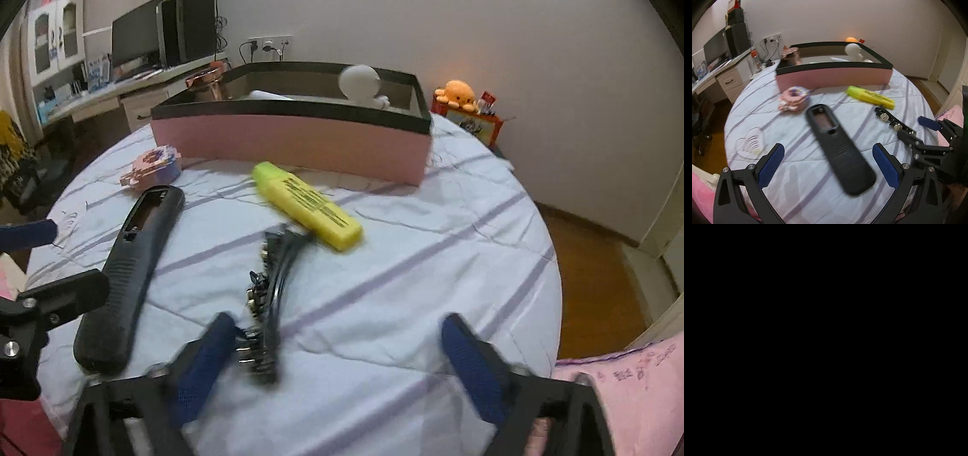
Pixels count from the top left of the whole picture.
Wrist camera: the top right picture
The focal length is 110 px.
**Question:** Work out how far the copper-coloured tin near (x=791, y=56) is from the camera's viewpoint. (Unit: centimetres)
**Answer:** 22.2 centimetres.

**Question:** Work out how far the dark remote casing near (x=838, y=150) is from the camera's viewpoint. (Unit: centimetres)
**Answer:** 12.6 centimetres.

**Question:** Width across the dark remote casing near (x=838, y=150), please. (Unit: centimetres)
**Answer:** 3.9 centimetres.

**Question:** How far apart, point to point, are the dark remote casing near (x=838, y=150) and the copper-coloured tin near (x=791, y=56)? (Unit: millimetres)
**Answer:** 231 millimetres.

